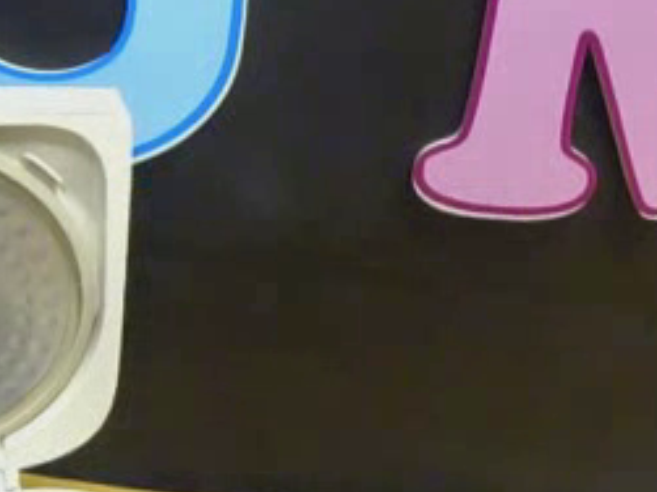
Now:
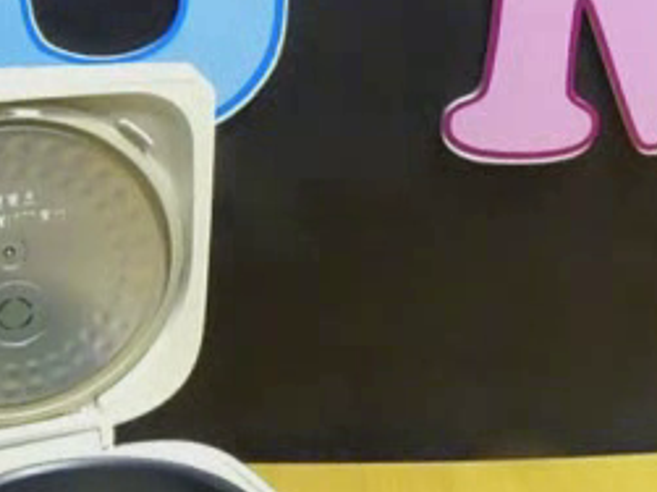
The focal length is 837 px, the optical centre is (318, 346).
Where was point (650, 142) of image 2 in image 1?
[655, 205]
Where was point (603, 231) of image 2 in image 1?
[595, 297]
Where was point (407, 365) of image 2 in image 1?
[362, 421]
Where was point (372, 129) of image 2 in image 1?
[338, 168]
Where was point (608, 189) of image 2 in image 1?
[603, 253]
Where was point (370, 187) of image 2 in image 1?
[332, 230]
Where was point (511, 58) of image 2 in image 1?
[499, 99]
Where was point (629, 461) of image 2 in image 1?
out of view
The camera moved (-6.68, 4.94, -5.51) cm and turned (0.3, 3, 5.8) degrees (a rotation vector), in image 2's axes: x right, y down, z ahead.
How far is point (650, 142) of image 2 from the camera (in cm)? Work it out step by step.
In image 1: (655, 205)
Lens distortion: too large to triangulate
Estimated depth ~ 57.9 cm
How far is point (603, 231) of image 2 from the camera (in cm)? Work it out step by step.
In image 1: (595, 297)
Lens distortion: too large to triangulate
Estimated depth ~ 62.6 cm
